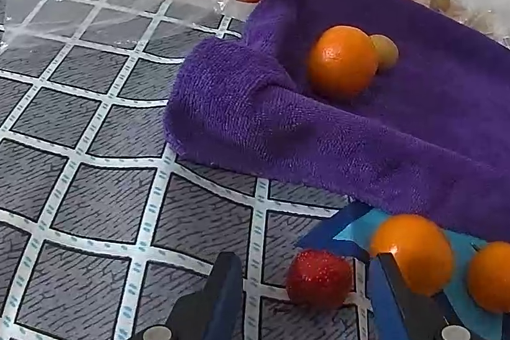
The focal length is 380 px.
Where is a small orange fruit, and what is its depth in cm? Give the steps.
Position in the image: (344, 55)
Edge pixels: (313, 44), (370, 82)
Size in the image = sqrt((370 - 313)^2 + (82 - 44)^2) = 69 px
Actual size ≈ 3.7 cm
Depth = focal length * actual size / size in the image = 380 * 3.7 / 69 = 20.4 cm
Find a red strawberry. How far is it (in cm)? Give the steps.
Position in the image: (320, 279)
Edge pixels: (288, 271), (352, 286)
Size in the image = sqrt((352 - 288)^2 + (286 - 271)^2) = 66 px
Actual size ≈ 2.3 cm
Depth = focal length * actual size / size in the image = 380 * 2.3 / 66 = 13.2 cm
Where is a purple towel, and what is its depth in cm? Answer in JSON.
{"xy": [458, 136], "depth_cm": 23.7}
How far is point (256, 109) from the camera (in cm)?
14.5
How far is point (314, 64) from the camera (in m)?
0.198
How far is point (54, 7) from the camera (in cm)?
19.1
